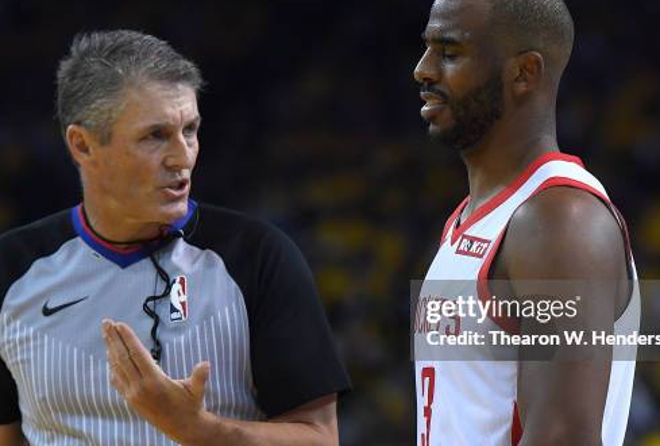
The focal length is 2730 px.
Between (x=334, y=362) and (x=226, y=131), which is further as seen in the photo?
(x=226, y=131)

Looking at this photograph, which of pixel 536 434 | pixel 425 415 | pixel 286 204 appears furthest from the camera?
pixel 286 204

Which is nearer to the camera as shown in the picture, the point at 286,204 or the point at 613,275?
the point at 613,275

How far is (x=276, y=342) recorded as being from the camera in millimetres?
6410

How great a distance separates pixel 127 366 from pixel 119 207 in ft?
3.15

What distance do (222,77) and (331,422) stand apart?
67.4ft

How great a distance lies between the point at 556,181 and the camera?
5.56 m

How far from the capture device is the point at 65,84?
21.8ft

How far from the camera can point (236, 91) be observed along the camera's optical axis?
26.7 m

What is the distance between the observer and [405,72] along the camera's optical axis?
25.9 metres

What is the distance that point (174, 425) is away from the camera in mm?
5727

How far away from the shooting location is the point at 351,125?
25.0 metres

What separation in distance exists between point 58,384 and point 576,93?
1727 cm

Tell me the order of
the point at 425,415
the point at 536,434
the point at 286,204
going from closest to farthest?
the point at 536,434 < the point at 425,415 < the point at 286,204

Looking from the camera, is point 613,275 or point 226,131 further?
point 226,131

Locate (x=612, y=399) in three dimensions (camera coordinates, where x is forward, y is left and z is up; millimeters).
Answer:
(5592, -577, -360)

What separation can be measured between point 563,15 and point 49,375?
1499 millimetres

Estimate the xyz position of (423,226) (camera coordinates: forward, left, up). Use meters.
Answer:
(21.36, -0.73, -0.03)

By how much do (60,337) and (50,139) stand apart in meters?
18.0

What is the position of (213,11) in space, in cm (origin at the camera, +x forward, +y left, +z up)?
(2819, 120, 218)

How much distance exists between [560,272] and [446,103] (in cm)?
83

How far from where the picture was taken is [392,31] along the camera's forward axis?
26.9 m

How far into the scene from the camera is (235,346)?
6.43 m
